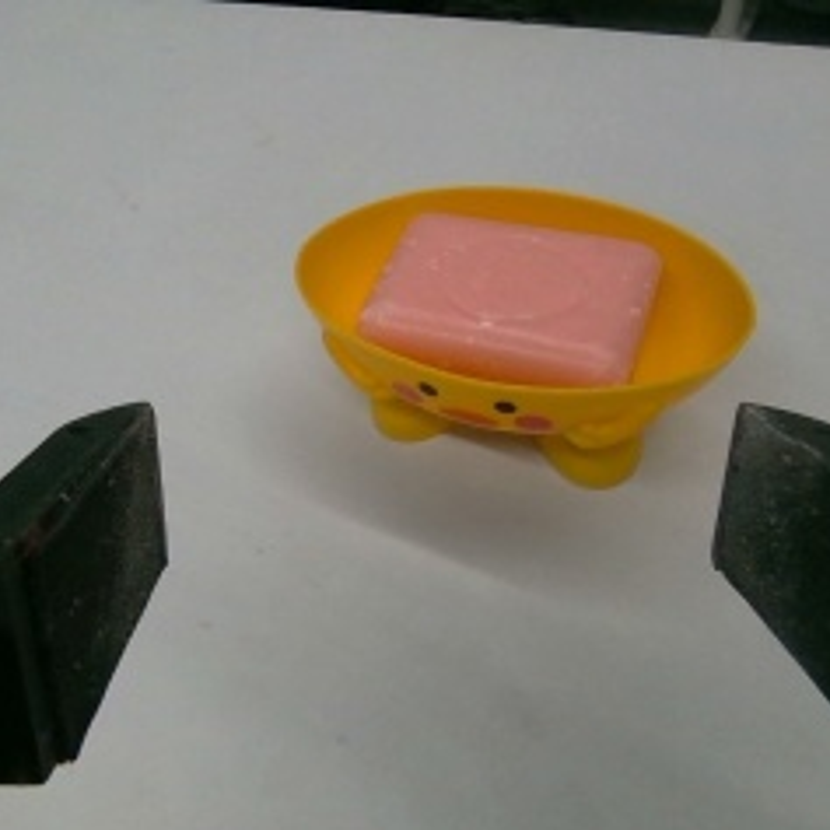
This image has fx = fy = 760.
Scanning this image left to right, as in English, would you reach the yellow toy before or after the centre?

after

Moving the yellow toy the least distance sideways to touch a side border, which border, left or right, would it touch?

right

